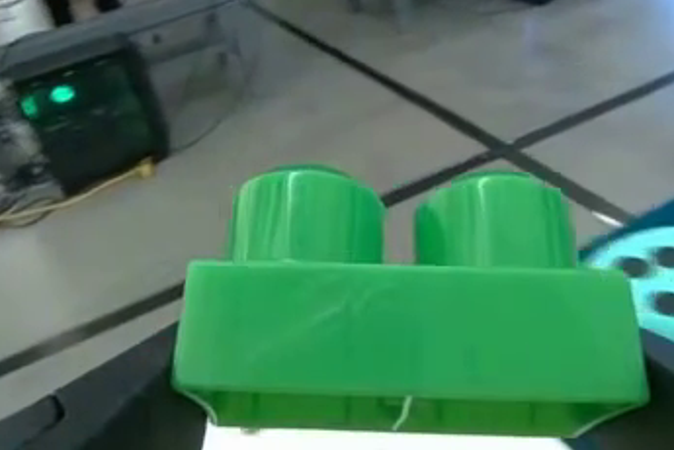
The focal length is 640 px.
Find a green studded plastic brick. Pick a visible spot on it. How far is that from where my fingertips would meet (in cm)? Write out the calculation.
Where the fingertips would meet: pixel (404, 343), depth ≈ 11.0 cm
Green studded plastic brick: pixel (465, 343), depth ≈ 8.3 cm
Ahead = object depth - fingertip depth = 8.3 - 11.0 = -2.7 cm
Right of the fingertips ≈ 0.6 cm
Down from the fingertips ≈ -0.5 cm
Total distance = √(ahead² + right² + down²) = √((-2.7)² + 0.6² + (-0.5)²) = 2.8 cm
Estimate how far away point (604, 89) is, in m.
2.47
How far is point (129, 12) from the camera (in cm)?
270.3
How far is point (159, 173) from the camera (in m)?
2.62
